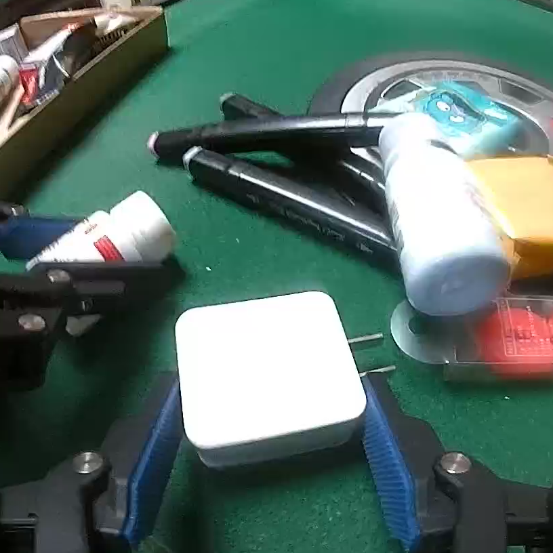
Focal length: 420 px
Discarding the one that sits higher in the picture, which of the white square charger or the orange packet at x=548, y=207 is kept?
The white square charger.

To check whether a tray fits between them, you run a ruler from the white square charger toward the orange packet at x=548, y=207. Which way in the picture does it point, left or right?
Right.

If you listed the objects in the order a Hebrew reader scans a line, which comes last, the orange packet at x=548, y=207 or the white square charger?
The white square charger.

